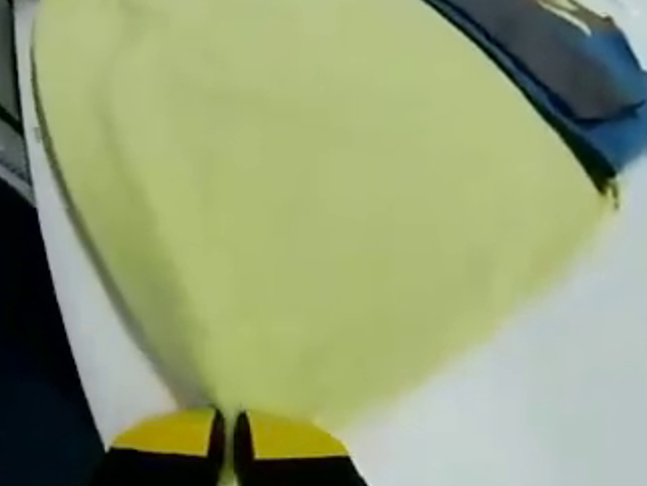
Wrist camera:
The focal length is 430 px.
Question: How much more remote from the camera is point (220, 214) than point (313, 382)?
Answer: by 2.1 cm

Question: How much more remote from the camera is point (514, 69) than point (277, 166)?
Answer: by 5.8 cm

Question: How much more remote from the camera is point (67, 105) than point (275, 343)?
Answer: by 3.6 cm

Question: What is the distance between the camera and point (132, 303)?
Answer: Around 13.9 cm.

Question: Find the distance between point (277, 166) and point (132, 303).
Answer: Approximately 7.6 cm.

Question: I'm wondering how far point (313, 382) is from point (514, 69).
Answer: That's roughly 20.9 cm.

